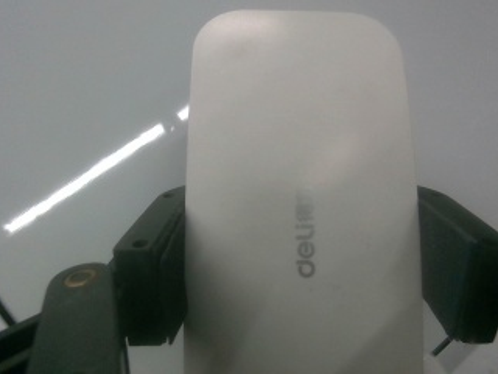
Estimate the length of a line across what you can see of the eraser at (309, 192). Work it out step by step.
True span ≈ 6.2 cm
Opposite edges: (185, 192), (416, 192)
Span in the image = 416 - 185 = 231 px
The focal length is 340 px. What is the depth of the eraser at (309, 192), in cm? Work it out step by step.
Depth = focal length × true span / span in the image = 340 × 6.2 / 231 = 9.1 cm
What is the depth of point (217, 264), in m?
0.09
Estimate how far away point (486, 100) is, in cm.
19.3
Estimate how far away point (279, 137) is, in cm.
9.1
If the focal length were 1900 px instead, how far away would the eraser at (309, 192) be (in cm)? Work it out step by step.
Depth = focal length × true span / span in the image = 1900 × 6.2 / 231 = 51.0 cm
